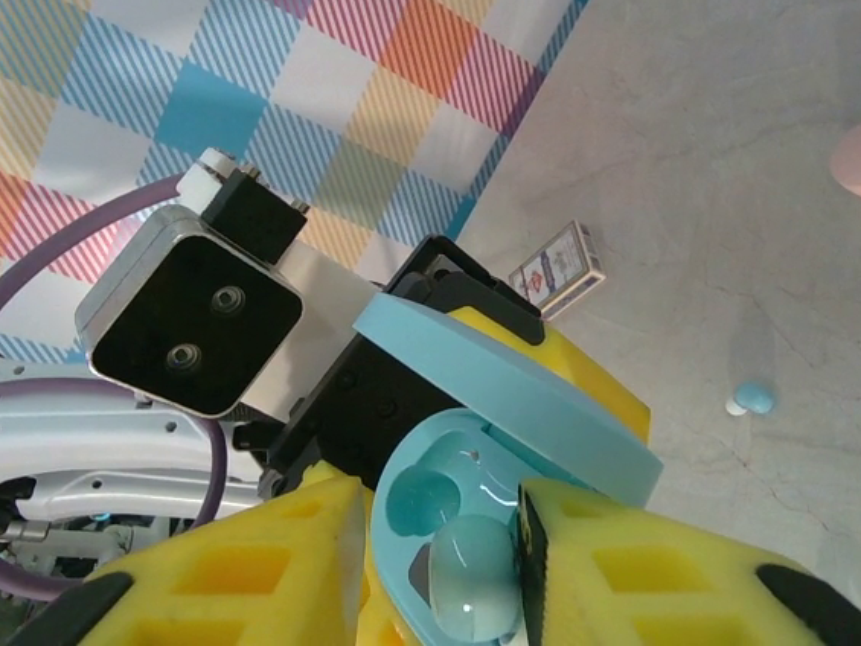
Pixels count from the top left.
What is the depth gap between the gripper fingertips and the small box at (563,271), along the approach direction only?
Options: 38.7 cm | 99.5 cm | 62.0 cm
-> 38.7 cm
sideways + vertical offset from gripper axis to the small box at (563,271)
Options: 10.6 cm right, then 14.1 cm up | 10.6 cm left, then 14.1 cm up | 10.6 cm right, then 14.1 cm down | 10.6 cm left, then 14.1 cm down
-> 10.6 cm right, then 14.1 cm down
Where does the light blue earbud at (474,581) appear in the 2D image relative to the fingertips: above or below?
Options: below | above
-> below
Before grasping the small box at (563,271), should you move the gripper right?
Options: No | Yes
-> Yes
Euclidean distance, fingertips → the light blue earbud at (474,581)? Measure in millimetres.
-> 13 mm
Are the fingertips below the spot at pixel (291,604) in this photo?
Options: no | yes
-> no
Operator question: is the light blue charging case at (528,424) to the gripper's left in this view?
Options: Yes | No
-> No
